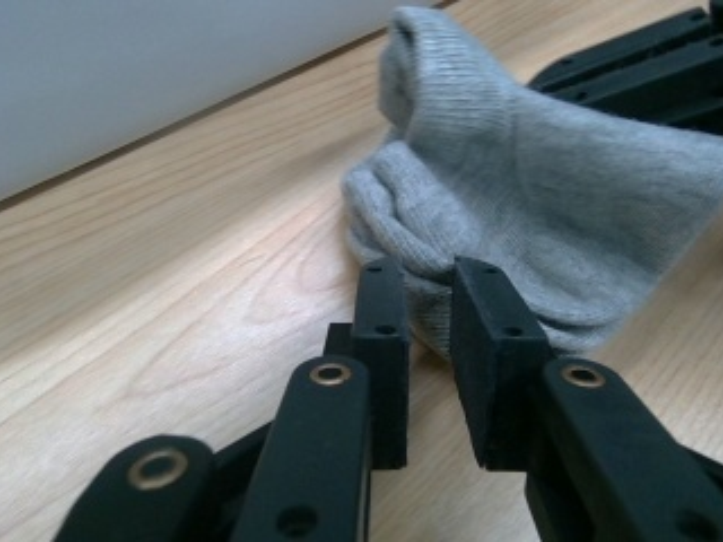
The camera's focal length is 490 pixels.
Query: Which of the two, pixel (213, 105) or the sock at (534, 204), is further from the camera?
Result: Pixel (213, 105).
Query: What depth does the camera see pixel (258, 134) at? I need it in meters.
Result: 0.158 meters.
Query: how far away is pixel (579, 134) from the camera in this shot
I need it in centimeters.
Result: 9.6 centimeters.
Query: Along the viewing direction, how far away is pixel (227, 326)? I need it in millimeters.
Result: 119 millimeters.
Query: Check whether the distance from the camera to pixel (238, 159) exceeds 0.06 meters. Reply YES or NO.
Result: YES.
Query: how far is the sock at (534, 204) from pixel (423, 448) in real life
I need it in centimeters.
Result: 5.9 centimeters.
